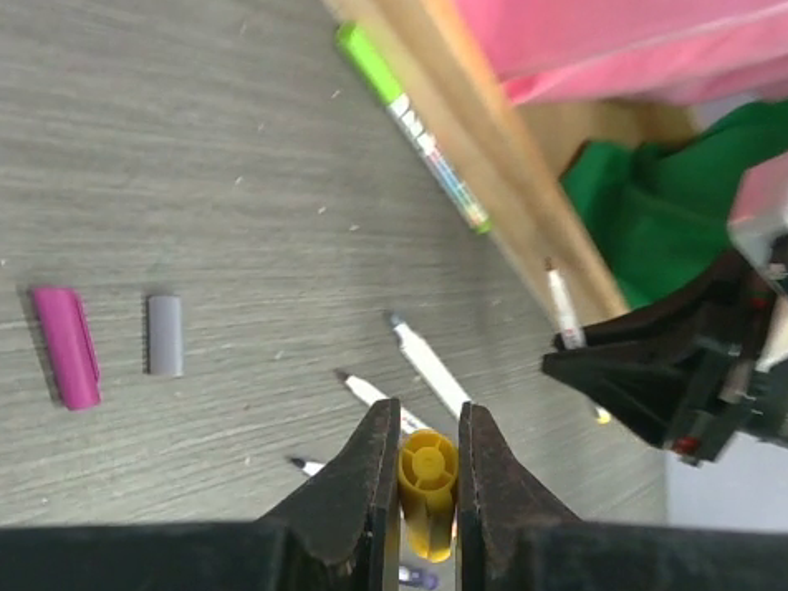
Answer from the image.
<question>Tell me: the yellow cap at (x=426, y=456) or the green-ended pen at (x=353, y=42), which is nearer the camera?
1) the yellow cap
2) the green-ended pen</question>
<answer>1</answer>
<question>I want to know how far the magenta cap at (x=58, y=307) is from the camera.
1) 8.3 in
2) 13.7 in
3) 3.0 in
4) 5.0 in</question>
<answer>1</answer>
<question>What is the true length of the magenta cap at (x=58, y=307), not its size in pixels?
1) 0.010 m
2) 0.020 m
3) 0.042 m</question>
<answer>3</answer>
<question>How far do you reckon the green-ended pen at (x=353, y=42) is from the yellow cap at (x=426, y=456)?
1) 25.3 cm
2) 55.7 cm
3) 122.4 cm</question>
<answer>1</answer>
